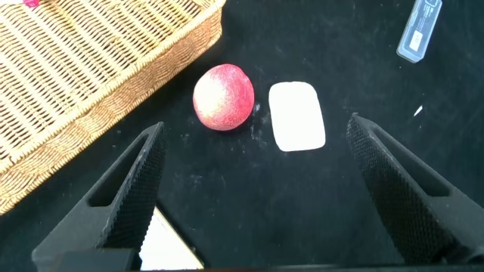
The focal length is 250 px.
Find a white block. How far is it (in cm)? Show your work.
Pixel: (296, 115)
Opposite edges: (291, 82), (301, 149)
Size in pixels = √((301 - 291)² + (149 - 82)²) = 68 px
Real size ≈ 8.8 cm
Distance = focal length × real size / size in pixels = 250 × 8.8 / 68 = 32.4 cm
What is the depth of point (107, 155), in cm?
27.8
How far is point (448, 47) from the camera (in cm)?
37.8
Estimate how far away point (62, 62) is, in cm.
29.1
